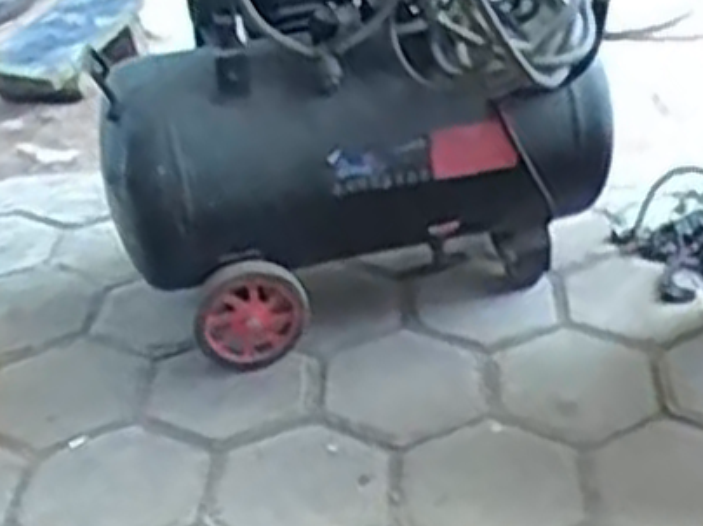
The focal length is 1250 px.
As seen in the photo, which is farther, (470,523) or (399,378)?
(399,378)

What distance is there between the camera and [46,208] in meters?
2.010

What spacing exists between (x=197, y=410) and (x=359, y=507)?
25.8 cm

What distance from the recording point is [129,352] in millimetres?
1592

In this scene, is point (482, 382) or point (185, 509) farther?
point (482, 382)

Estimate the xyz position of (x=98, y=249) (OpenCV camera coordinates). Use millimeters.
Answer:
(-363, -19, 1823)

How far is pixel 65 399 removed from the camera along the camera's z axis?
1540mm

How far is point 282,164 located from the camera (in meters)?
1.447

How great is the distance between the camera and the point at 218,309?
147.5cm

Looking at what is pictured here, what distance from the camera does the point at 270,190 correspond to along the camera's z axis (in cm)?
147.3

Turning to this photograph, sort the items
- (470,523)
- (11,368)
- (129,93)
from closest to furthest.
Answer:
(470,523) < (129,93) < (11,368)

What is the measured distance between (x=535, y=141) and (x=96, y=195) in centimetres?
79.9

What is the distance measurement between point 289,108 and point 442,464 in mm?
440

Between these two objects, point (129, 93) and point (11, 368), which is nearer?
point (129, 93)

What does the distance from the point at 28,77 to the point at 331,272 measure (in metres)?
1.203

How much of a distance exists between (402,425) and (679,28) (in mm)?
1561

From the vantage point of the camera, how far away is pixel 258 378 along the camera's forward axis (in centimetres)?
150.8

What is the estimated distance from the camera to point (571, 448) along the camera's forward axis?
1.384 m

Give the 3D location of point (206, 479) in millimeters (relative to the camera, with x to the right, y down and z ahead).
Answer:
(-157, 235, 1377)

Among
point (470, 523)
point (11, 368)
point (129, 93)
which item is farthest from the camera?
point (11, 368)

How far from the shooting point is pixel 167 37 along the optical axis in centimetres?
269.2

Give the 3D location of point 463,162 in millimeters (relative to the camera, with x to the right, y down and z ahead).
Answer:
(133, -119, 1481)

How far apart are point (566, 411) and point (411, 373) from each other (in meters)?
0.198
